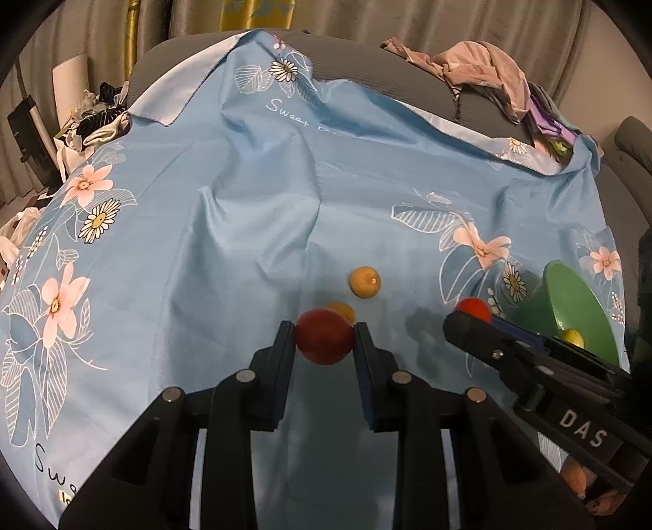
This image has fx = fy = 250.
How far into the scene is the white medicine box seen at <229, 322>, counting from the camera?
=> I can't answer that: there isn't a white medicine box in the photo.
Find a blue floral cloth and give the pixel.
=> <228, 228>
Checking: how far is the red tomato seen at <324, 341> from my camera right now?
=> That's 11.0 cm.
